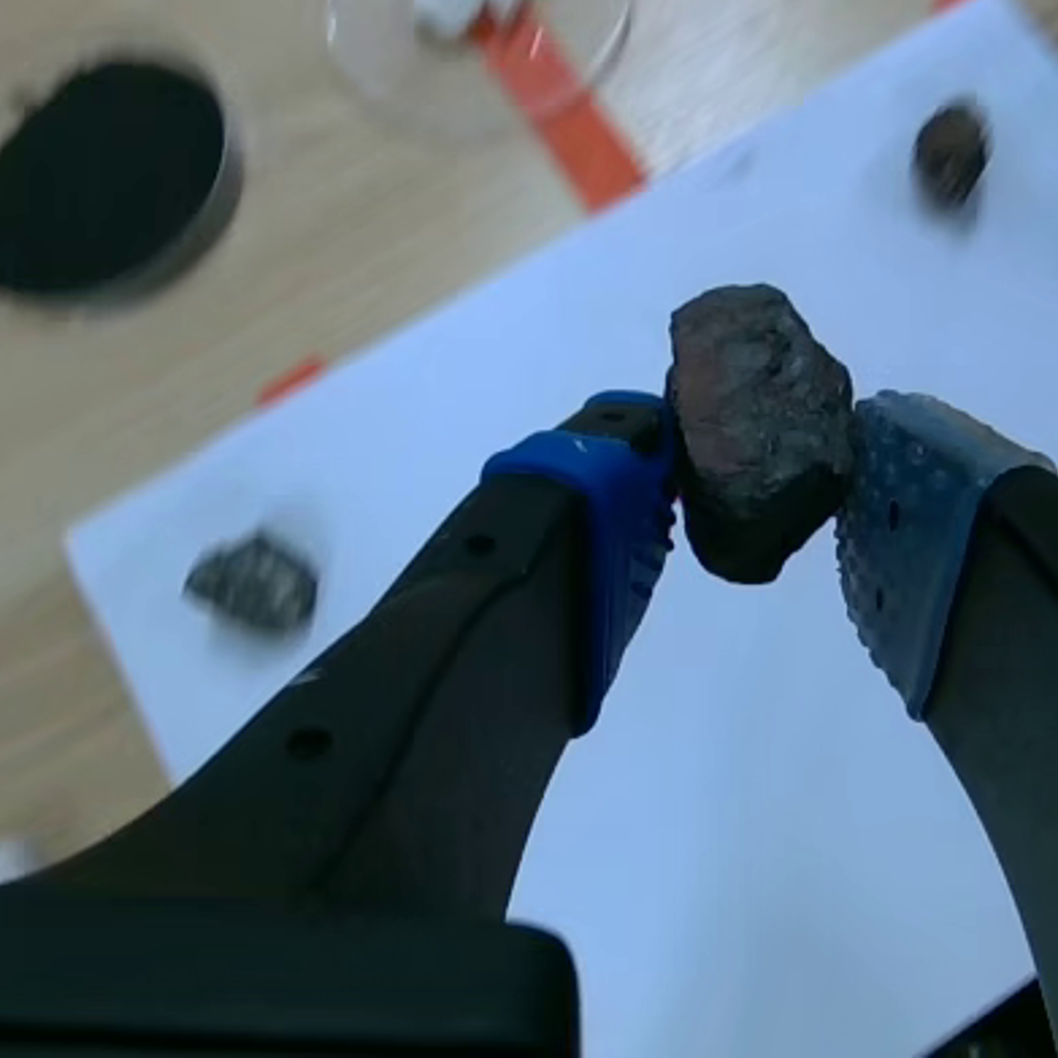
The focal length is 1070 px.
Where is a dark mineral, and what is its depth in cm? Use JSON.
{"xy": [759, 396], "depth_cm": 13.0}
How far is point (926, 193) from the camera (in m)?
0.28
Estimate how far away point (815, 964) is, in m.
0.23
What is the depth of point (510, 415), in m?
0.27
